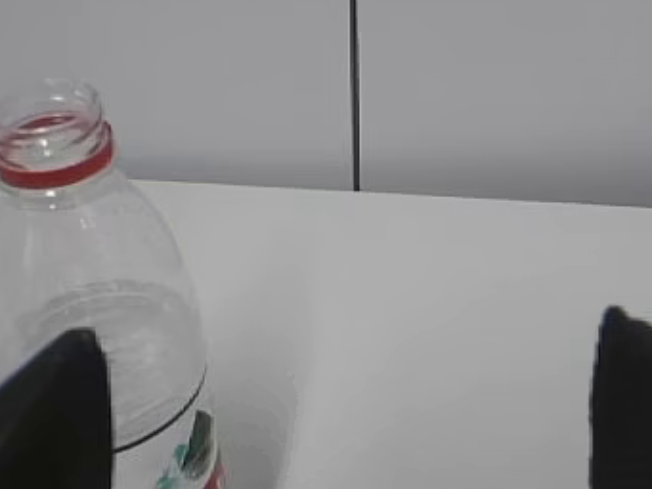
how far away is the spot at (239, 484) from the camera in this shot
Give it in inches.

16.7in

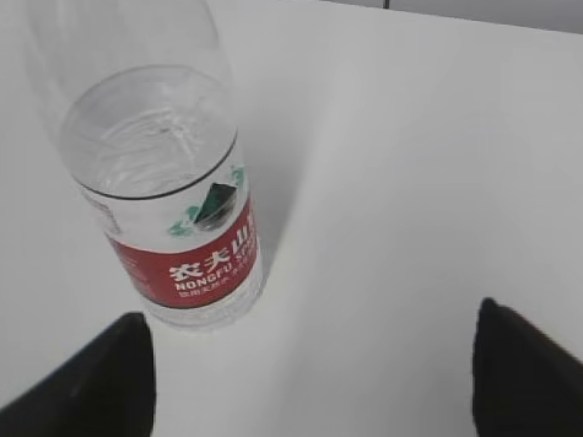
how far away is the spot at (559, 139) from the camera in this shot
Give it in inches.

14.6in

